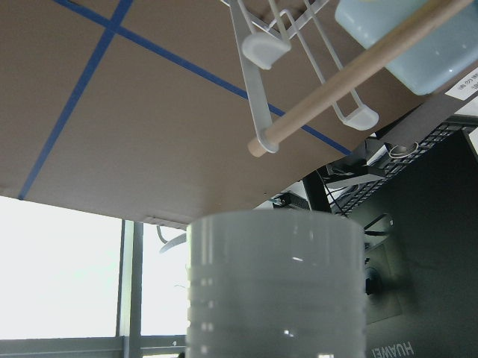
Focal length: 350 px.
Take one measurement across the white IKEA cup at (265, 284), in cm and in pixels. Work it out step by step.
Physical span: about 5.7 cm
Edges: (190, 284), (364, 284)
Span in the image = 364 - 190 = 174 px
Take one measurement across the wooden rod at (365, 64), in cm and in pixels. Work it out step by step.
Physical span: about 1.3 cm
Edges: (359, 55), (373, 74)
Span in the image = sqrt((373 - 359)^2 + (74 - 55)^2) = 24 px
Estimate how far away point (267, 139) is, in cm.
23.7
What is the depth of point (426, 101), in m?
0.550
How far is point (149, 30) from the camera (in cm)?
34.7
